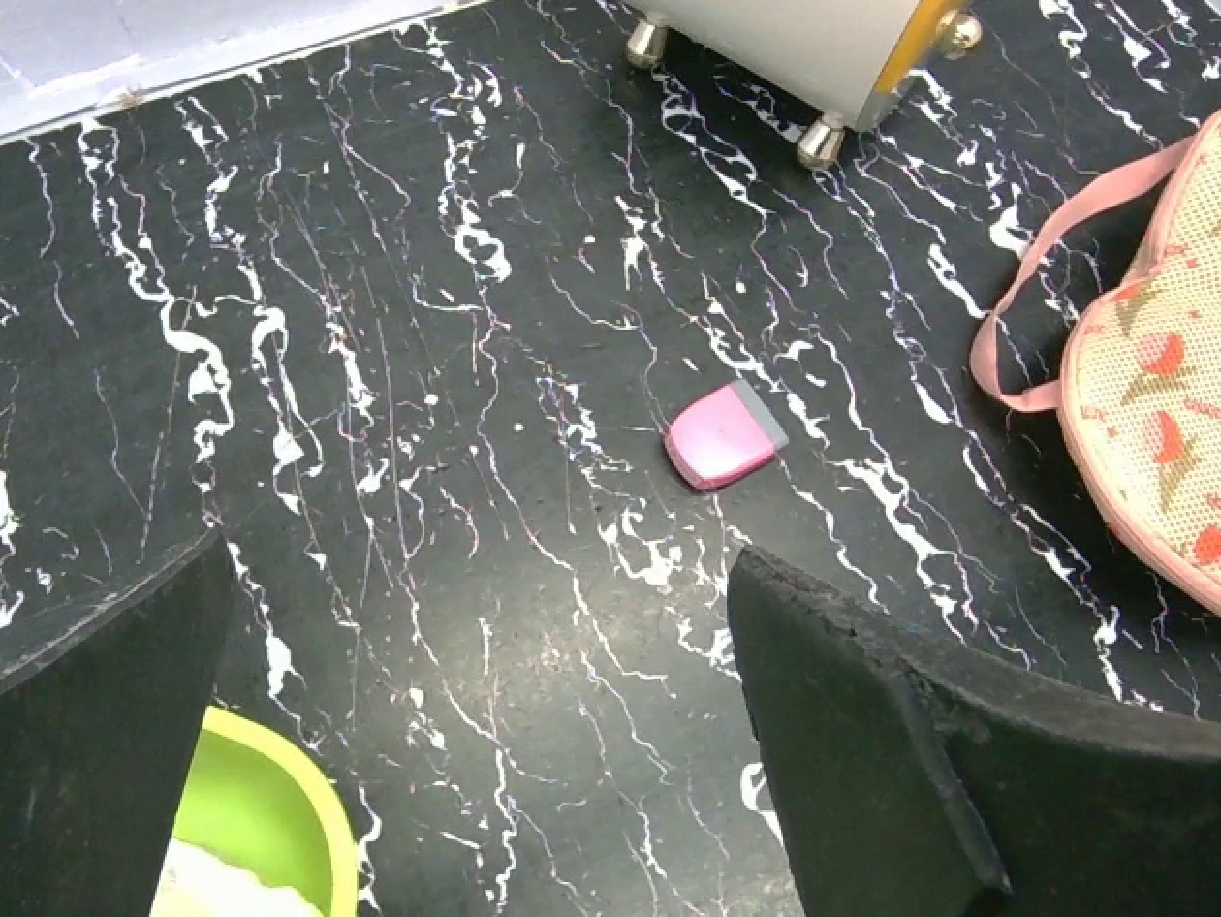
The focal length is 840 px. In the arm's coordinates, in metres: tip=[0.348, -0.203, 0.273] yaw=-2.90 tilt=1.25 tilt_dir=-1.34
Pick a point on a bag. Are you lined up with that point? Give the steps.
Bag: pixel (1183, 398)
Where the gripper would land, going straight down: (460, 702)
Offset right in the image ≈ 0.353 m
Offset up in the image ≈ 0.143 m
Image right, in the arm's axes = (cos(yaw), sin(yaw)) = (cos(-2.90), sin(-2.90)) = (-0.971, -0.239)
Image up, in the arm's axes = (-sin(yaw), cos(yaw)) = (0.239, -0.971)
Move = offset right * image right + offset up * image up = 0.353 * (-0.971, -0.239) + 0.143 * (0.239, -0.971) = (-0.309, -0.223) m
Goal = tip + move = (0.348, -0.203) + (-0.309, -0.223) = (0.039, -0.426) m
Length of the move = sqrt((-0.309)^2 + (-0.223)^2) = 0.381 m
Lined up (within 0.02 m)? 0.381 >= 0.02, so no
